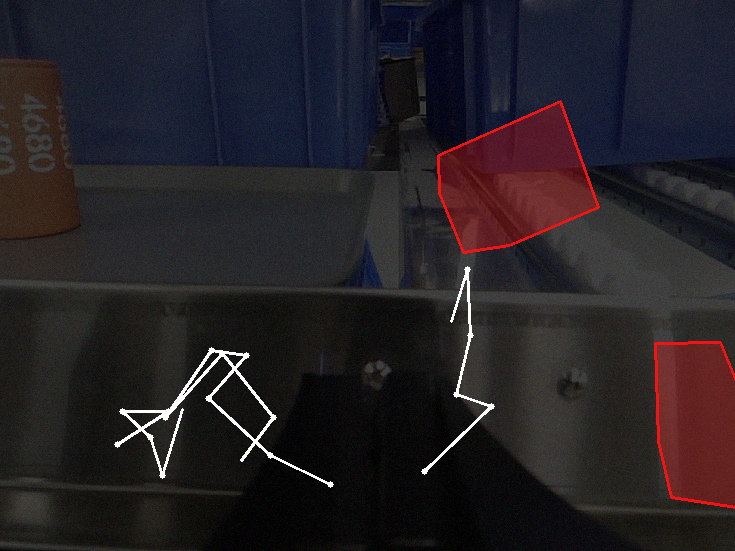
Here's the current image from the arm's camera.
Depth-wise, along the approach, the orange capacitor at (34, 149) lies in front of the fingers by 0.168 m.
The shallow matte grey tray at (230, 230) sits 0.210 m from the gripper's fingertips.
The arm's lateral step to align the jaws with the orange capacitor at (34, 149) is 0.154 m left.
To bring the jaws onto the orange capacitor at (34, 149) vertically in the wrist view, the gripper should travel 0.022 m up.
